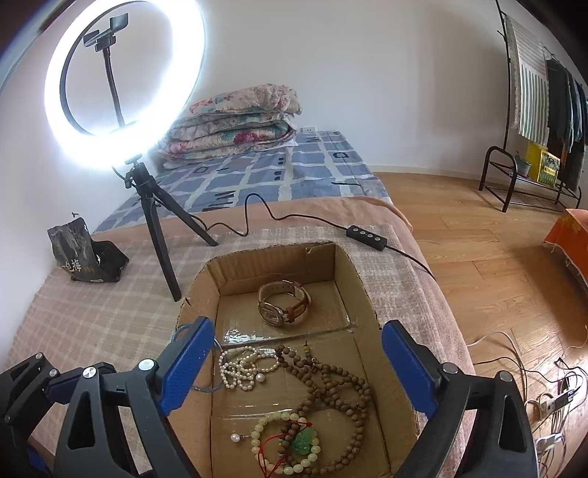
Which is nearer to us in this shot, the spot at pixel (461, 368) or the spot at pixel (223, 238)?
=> The spot at pixel (461, 368).
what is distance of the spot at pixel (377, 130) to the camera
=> 128.9 cm.
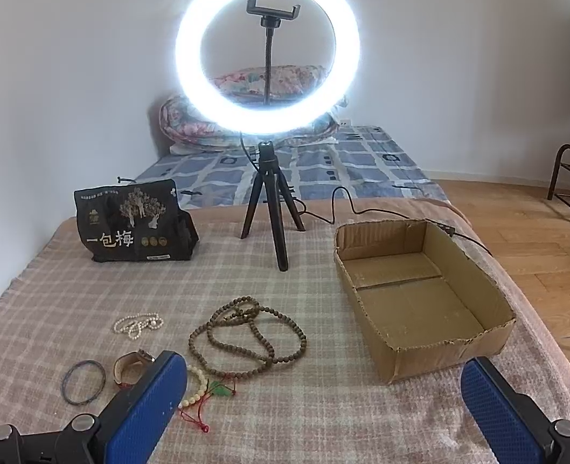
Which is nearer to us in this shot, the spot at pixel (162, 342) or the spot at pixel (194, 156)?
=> The spot at pixel (162, 342).
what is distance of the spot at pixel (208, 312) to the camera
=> 44.8 cm.
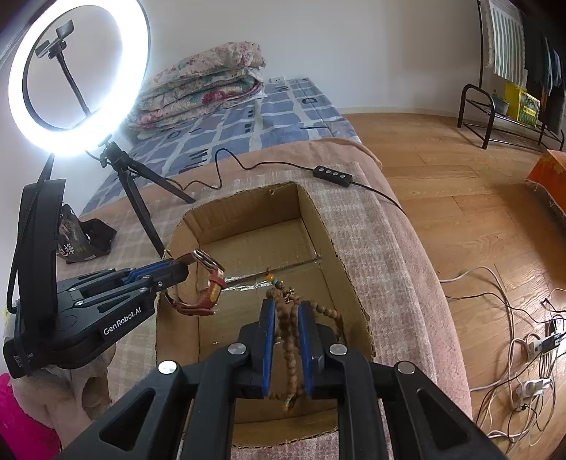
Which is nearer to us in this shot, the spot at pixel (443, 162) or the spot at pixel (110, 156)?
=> The spot at pixel (110, 156).
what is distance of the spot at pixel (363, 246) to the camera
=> 26.4 cm.
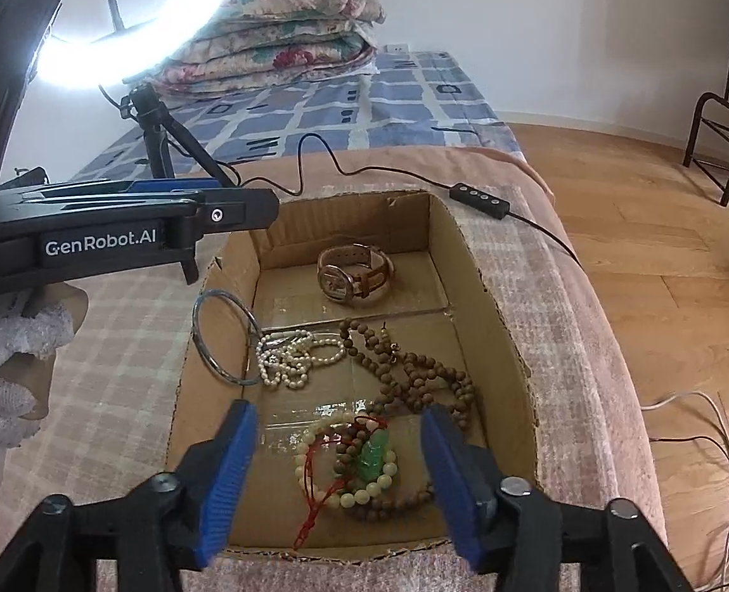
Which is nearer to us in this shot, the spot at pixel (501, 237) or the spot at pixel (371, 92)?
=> The spot at pixel (501, 237).
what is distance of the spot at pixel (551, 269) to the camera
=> 31.8 cm.
